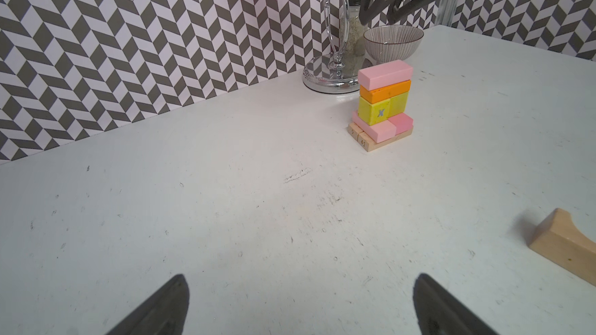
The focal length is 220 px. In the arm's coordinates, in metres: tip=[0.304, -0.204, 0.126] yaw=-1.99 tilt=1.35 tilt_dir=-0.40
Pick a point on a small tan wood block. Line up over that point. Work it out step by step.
Small tan wood block: pixel (559, 241)
Where the gripper would land: below the picture
Offset right in the picture ~ 0.207 m
Offset up in the picture ~ 0.058 m
Picture right, in the arm's axes = (cos(yaw), sin(yaw)) = (cos(-1.99), sin(-1.99)) = (-0.407, -0.913)
Picture up, in the arm's axes = (-sin(yaw), cos(yaw)) = (0.913, -0.407)
Move = offset right * picture right + offset up * picture up = 0.207 * (-0.407, -0.913) + 0.058 * (0.913, -0.407) = (-0.031, -0.213) m
Target = tip + move = (0.304, -0.204) + (-0.031, -0.213) = (0.273, -0.417) m
Length of the move = sqrt((-0.031)**2 + (-0.213)**2) = 0.215 m
Already lined up (within 0.02 m)? 0.215 >= 0.02, so no
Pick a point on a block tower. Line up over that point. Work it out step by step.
Block tower: pixel (380, 125)
Where the gripper would land: below the picture
Offset right in the picture ~ 0.110 m
Offset up in the picture ~ 0.222 m
Picture right, in the arm's axes = (cos(yaw), sin(yaw)) = (cos(-1.99), sin(-1.99)) = (-0.407, -0.913)
Picture up, in the arm's axes = (-sin(yaw), cos(yaw)) = (0.913, -0.407)
Move = offset right * picture right + offset up * picture up = 0.110 * (-0.407, -0.913) + 0.222 * (0.913, -0.407) = (0.158, -0.191) m
Target = tip + move = (0.304, -0.204) + (0.158, -0.191) = (0.462, -0.395) m
Length of the move = sqrt(0.158**2 + (-0.191)**2) = 0.248 m
Already lined up (within 0.02 m)? 0.248 >= 0.02, so no
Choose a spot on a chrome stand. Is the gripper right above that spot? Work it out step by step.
Chrome stand: pixel (329, 77)
Where the gripper would land: below the picture
Offset right in the picture ~ 0.064 m
Offset up in the picture ~ 0.406 m
Picture right, in the arm's axes = (cos(yaw), sin(yaw)) = (cos(-1.99), sin(-1.99)) = (-0.407, -0.913)
Picture up, in the arm's axes = (-sin(yaw), cos(yaw)) = (0.913, -0.407)
Move = offset right * picture right + offset up * picture up = 0.064 * (-0.407, -0.913) + 0.406 * (0.913, -0.407) = (0.345, -0.224) m
Target = tip + move = (0.304, -0.204) + (0.345, -0.224) = (0.649, -0.428) m
Length of the move = sqrt(0.345**2 + (-0.224)**2) = 0.411 m
Lined up (within 0.02 m)? 0.411 >= 0.02, so no
